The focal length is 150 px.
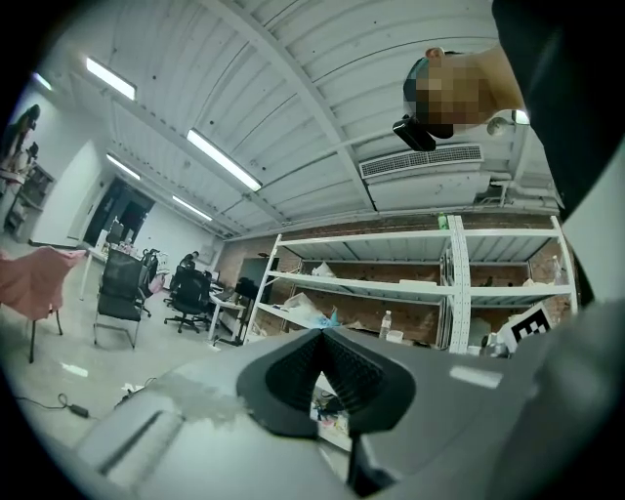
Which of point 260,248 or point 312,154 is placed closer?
point 312,154

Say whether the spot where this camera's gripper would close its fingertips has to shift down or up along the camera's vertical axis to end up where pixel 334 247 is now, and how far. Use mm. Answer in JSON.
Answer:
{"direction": "up", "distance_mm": 113}

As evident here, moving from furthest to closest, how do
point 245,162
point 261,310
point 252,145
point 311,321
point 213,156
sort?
point 261,310 → point 245,162 → point 252,145 → point 213,156 → point 311,321

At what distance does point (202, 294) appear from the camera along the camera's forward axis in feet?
7.993

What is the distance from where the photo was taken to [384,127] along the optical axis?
1091mm

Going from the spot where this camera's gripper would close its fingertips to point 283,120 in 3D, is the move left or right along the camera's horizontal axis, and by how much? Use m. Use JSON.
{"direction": "left", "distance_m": 0.350}

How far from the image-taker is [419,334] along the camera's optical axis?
44.41 inches

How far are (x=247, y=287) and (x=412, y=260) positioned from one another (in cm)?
238.5

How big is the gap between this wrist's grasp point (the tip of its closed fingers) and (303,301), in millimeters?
1396

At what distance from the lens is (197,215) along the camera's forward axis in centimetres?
370.4

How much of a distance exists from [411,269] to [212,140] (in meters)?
3.058

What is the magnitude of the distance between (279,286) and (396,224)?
2.033m

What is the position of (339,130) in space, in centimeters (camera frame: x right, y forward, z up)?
(22.9, 116.8, 118.6)

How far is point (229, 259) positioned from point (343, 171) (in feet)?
13.421

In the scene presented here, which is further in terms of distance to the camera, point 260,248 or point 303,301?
point 260,248

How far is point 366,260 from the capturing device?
169.8 centimetres

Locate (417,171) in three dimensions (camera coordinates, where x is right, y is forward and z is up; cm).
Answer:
(100.8, 117.5, 81.0)

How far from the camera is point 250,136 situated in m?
1.465

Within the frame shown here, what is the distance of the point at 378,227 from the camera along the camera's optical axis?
6.122 ft

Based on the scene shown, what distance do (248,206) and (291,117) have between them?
89.14 inches

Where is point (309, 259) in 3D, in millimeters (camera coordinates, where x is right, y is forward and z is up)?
(-100, 2247, -98)

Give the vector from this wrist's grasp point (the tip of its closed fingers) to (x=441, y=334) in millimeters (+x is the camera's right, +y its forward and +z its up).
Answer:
(1070, 817, -644)

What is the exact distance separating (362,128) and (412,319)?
1.959 metres

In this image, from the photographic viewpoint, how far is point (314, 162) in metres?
1.712

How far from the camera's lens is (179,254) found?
369.5cm

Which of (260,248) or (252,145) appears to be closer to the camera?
(252,145)

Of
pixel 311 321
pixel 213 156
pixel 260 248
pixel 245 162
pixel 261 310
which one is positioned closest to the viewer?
pixel 311 321
